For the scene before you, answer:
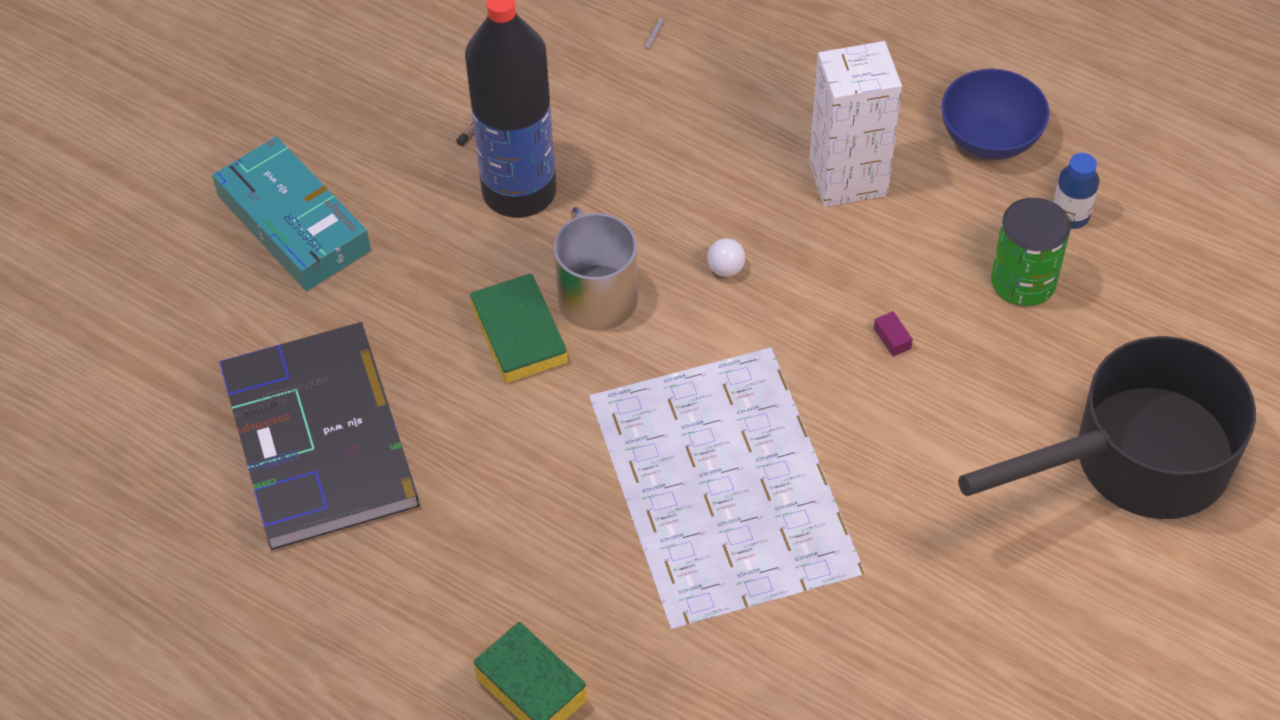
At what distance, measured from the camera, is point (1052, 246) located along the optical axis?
7.484 ft

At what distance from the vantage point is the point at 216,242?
2438 mm

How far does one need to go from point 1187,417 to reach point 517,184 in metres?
0.782

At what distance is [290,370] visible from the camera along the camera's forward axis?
7.571 feet

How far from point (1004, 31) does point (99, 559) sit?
4.087ft

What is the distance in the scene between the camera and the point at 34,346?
7.742ft

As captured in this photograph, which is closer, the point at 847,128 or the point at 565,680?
the point at 565,680

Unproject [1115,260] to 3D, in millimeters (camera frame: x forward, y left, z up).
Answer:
(2404, -539, 113)

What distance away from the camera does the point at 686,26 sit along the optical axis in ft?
8.581

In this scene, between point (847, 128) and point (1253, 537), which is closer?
point (1253, 537)

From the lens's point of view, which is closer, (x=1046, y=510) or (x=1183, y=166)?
(x=1046, y=510)

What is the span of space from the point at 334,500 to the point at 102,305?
1.298 feet

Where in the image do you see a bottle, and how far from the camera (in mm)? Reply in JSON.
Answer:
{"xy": [1078, 189], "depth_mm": 2375}

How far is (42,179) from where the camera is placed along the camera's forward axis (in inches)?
98.20

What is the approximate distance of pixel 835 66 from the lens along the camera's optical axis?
2.319 m

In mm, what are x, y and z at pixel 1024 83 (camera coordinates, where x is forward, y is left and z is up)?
(2497, -453, 326)

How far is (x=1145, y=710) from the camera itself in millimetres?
2092

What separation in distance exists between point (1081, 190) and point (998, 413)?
0.283 meters

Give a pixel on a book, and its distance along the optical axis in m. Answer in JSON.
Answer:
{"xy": [318, 435], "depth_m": 2.260}
